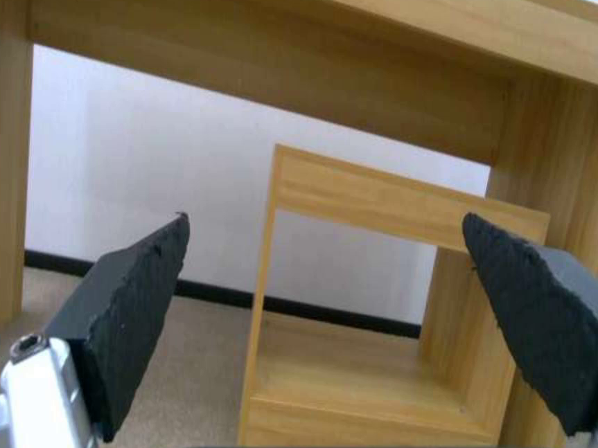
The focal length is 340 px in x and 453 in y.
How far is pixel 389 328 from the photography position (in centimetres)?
120.5

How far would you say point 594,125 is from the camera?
0.623m

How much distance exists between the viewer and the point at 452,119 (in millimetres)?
857

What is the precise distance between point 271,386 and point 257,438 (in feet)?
0.255

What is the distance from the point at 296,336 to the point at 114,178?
731 mm

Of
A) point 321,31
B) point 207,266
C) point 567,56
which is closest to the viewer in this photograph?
point 567,56

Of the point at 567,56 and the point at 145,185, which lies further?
the point at 145,185

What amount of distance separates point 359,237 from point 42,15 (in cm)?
100.7

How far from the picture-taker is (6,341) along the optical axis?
2.441 ft

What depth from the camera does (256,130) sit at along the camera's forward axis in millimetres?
1125

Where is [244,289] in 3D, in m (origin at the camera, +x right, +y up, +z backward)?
(-0.188, -0.171, -1.176)

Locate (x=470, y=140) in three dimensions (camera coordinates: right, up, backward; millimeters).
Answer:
(443, 162, -864)

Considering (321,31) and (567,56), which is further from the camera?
(321,31)

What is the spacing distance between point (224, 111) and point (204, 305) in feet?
1.578

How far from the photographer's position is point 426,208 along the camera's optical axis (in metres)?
0.575

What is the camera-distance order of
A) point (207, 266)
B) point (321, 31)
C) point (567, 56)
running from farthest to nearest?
point (207, 266)
point (321, 31)
point (567, 56)

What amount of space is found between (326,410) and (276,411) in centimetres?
9.5

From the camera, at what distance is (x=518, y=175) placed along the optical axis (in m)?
0.798

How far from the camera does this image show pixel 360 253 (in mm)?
1185

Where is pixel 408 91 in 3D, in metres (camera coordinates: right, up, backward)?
(0.276, 0.251, -0.848)

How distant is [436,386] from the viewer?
79.6 cm

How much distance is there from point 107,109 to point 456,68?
1.041 meters
